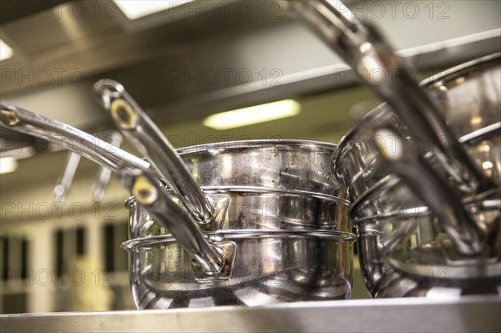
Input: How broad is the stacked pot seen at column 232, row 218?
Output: Approx. 22.1 cm
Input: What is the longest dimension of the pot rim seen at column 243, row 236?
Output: Approx. 21.4 cm
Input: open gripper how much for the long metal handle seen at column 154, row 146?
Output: Approx. 2.1 cm
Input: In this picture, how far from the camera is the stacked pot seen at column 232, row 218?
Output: Approx. 78.8 cm
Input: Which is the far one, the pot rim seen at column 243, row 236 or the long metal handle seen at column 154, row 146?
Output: The pot rim
